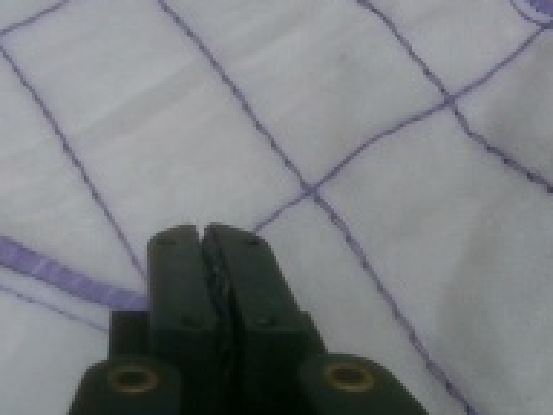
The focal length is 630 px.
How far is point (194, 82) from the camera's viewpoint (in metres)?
0.171

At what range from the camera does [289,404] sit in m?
0.075

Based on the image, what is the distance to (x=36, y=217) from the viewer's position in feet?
0.492

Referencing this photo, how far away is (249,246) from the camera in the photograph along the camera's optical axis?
0.339 ft

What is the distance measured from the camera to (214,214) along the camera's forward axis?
155 mm

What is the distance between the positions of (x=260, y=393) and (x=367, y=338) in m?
0.072

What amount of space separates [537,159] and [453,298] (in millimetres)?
43

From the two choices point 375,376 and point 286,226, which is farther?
point 286,226

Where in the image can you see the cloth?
(110,73)

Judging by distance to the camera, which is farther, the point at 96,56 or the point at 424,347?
the point at 96,56

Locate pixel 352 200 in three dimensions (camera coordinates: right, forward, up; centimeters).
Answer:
(1.8, 16.0, 0.2)

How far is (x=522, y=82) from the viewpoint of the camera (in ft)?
0.588

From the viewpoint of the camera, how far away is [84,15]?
17.8 centimetres

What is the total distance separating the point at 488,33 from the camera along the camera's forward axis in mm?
185

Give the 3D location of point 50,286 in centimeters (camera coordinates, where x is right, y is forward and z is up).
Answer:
(-5.4, 14.2, -1.9)

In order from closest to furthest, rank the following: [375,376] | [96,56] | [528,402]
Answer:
1. [375,376]
2. [528,402]
3. [96,56]

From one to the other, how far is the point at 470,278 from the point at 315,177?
0.042 metres

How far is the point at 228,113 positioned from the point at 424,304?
0.221 feet
